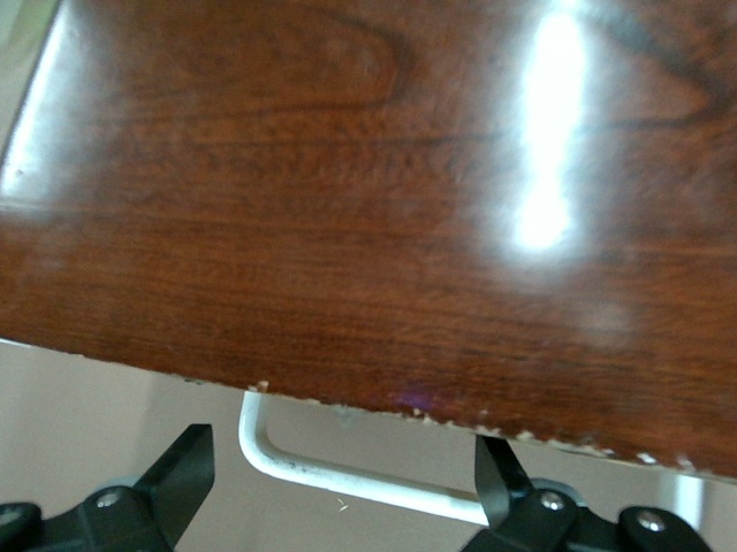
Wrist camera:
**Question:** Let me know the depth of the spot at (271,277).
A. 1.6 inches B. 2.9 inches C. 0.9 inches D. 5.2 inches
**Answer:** D

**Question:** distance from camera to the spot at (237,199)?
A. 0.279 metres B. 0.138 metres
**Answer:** B

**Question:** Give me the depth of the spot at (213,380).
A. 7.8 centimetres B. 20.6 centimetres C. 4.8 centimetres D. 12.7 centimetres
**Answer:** D

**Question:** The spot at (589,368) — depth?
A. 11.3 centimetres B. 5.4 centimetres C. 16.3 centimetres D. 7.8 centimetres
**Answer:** A

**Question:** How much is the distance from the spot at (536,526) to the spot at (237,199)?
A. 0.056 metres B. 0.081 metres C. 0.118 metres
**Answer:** C

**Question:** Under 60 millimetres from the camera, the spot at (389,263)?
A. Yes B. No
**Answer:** B

